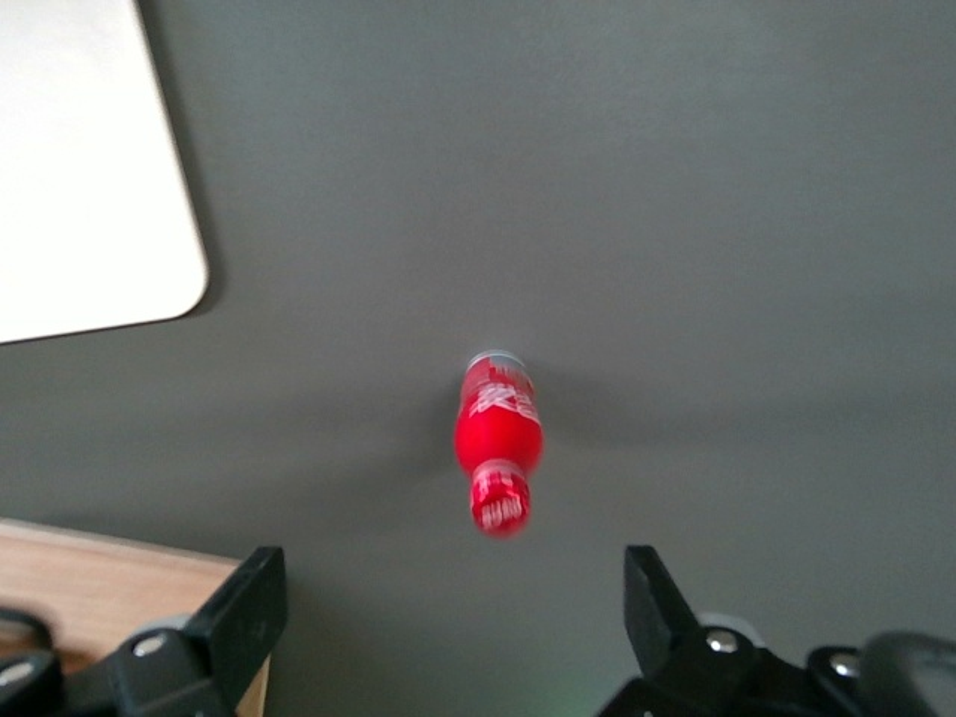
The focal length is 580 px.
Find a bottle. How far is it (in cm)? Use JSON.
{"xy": [499, 441], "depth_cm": 29.8}
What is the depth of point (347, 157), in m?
0.390
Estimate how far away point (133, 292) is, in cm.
41.0
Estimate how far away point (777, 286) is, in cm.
41.3
